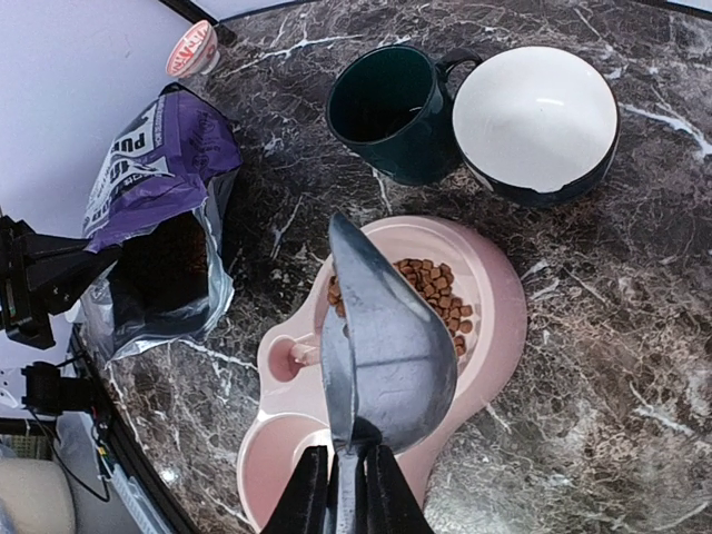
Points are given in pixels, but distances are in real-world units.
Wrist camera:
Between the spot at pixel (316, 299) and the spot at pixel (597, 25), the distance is 349 mm.
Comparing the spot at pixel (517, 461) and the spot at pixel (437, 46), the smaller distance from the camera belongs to the spot at pixel (517, 461).
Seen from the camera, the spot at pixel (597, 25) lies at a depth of 243 mm.
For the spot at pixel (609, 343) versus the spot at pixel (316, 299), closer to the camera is the spot at pixel (609, 343).
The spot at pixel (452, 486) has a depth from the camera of 240 mm.
